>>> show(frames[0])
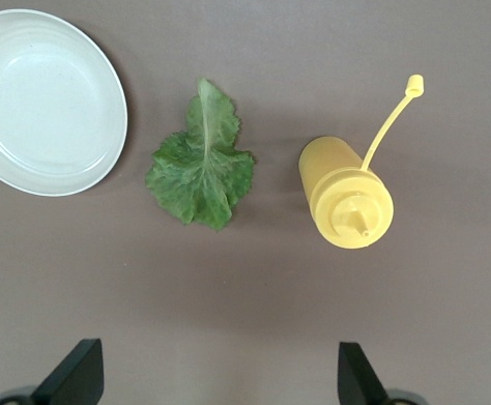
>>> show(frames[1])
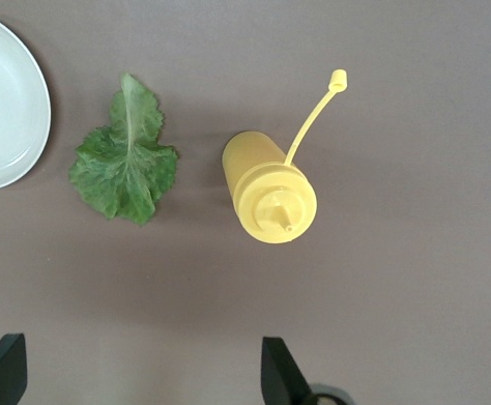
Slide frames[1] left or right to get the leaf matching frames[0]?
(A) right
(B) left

A

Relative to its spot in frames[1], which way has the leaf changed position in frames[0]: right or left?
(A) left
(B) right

B

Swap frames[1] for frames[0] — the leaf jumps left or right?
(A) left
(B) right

B

